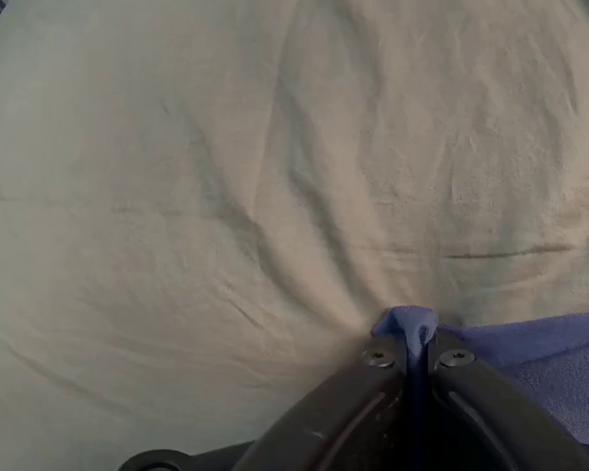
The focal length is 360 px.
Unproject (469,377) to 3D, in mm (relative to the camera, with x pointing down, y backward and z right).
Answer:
(29, -62, 32)

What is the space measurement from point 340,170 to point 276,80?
0.05m

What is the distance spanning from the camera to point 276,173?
0.13 m

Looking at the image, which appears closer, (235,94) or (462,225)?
(462,225)

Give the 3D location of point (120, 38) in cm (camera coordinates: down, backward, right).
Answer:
(-12.1, -20.8, -12.8)

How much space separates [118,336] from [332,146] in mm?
118

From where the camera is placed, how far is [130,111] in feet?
0.57

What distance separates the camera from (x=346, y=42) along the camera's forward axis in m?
0.13

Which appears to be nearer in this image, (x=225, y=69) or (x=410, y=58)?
(x=410, y=58)

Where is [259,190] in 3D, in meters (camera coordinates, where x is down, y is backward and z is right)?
(-0.016, -0.132, -0.013)

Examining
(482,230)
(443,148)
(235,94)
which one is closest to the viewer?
(482,230)

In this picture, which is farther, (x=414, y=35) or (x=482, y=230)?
(x=414, y=35)

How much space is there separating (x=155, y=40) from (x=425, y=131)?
16.6 centimetres

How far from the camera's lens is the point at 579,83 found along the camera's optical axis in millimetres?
93

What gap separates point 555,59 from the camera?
9.6 centimetres

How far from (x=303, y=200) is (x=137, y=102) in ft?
0.37

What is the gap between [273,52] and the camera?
0.14 metres

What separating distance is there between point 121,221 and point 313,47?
11.2 cm

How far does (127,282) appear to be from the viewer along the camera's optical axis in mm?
147

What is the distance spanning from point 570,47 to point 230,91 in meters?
0.14

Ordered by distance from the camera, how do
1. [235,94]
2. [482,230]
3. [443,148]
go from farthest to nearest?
[235,94] → [443,148] → [482,230]

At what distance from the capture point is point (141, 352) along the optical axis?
13.6 cm

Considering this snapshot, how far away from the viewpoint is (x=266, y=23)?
5.95 inches
